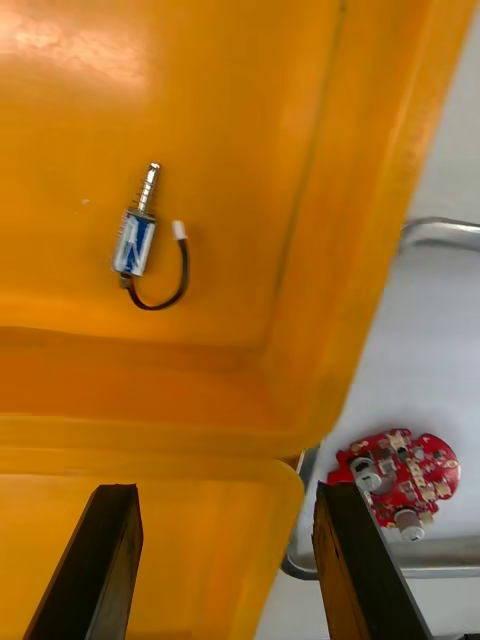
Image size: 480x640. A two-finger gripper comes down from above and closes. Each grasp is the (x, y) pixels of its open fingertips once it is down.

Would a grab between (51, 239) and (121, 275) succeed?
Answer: No

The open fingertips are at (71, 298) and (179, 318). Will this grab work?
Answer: No

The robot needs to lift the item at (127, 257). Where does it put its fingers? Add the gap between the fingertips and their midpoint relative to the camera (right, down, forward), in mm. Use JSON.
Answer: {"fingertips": [[99, 219], [174, 242]], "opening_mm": 37, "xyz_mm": [-46, -39, 193]}

